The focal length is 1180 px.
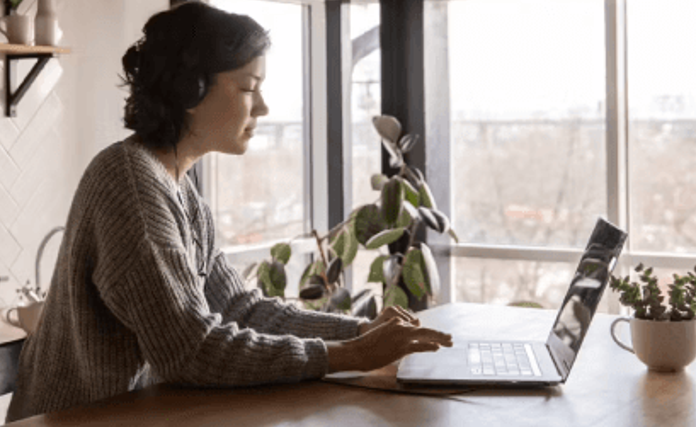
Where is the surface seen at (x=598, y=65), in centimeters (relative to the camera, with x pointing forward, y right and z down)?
(429, 90, -53)

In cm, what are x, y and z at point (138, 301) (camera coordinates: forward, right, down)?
(180, -32, 14)

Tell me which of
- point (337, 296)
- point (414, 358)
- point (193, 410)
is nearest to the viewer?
point (193, 410)

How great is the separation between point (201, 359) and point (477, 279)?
111 inches

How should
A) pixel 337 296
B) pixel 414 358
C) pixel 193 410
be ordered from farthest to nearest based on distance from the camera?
pixel 337 296 → pixel 414 358 → pixel 193 410

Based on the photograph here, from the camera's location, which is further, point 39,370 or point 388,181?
point 388,181

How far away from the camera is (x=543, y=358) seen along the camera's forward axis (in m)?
2.05

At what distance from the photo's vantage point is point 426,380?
73.8 inches

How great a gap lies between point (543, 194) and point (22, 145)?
1.91m

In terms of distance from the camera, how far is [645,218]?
4250 mm

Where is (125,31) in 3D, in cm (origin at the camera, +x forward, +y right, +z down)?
(390, -74, -61)

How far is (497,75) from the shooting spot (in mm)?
4476

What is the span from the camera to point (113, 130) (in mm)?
3885

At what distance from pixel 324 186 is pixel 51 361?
2.84m

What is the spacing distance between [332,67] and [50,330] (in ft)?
9.44

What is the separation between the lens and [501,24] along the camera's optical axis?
447 centimetres

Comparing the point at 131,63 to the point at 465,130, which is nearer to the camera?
the point at 131,63

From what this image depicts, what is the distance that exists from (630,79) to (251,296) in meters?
2.45

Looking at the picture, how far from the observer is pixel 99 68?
12.5ft

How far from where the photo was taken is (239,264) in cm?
431

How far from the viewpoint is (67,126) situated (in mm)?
3716

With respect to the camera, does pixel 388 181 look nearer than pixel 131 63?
No

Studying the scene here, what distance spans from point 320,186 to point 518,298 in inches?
35.5
